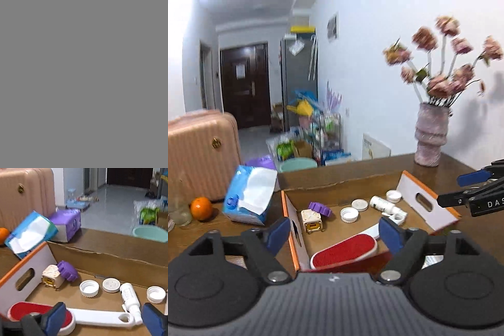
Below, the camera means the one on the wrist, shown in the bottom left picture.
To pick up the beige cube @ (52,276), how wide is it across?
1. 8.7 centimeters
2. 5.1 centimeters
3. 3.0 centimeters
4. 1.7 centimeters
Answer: 2
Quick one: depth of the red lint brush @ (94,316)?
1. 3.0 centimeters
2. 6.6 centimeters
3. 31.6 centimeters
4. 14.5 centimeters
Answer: 3
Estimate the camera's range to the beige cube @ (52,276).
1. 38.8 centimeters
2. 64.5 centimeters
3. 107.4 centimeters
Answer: 1
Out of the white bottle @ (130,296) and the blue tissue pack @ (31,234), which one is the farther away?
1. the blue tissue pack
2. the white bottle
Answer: 1
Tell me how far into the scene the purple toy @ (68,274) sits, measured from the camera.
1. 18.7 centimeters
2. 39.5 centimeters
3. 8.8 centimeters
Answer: 2
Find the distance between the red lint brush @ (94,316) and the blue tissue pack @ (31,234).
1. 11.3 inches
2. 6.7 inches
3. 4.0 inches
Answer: 1
